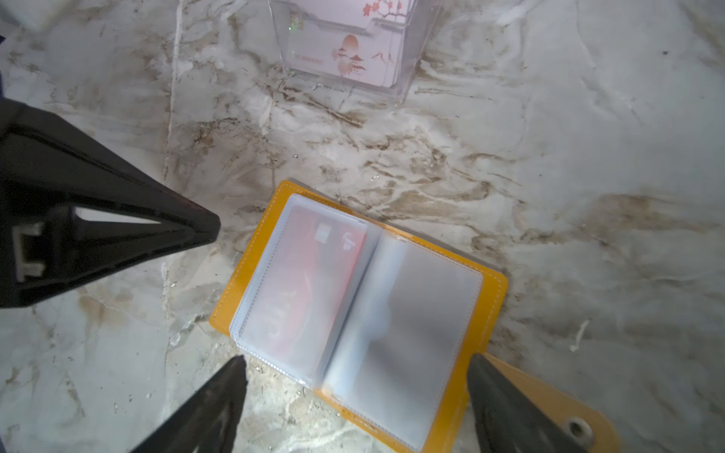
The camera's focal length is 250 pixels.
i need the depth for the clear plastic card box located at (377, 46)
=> 17.4cm
